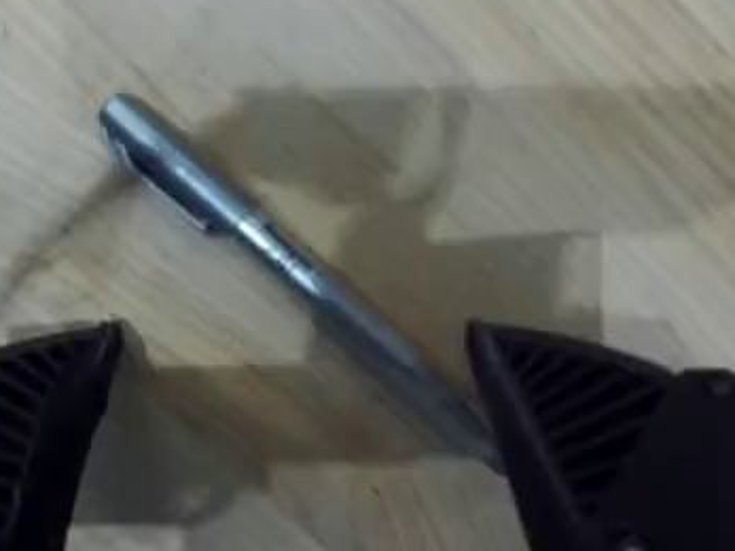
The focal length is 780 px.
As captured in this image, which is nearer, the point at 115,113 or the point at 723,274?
the point at 115,113

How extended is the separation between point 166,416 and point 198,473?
19mm

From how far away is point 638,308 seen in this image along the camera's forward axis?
0.697ft

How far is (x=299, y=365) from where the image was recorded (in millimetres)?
209

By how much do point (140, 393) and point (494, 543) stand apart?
0.11 m

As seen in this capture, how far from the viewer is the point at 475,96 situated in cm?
20.1

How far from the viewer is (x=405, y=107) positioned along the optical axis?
0.20 m

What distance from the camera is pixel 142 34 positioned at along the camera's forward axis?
0.19 m

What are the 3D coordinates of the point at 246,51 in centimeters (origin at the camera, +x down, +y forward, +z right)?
(-5.7, 19.6, -3.1)

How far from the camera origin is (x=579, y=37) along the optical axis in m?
0.20

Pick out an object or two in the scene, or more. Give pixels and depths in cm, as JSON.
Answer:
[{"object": "silver pen", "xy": [289, 272], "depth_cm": 19.9}]

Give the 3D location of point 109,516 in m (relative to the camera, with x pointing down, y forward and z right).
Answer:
(0.068, 0.212, -0.073)

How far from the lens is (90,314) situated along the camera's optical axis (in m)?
0.20

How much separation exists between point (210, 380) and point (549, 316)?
92 millimetres

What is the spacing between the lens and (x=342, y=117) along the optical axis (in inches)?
7.87

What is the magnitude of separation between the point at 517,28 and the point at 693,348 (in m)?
0.10
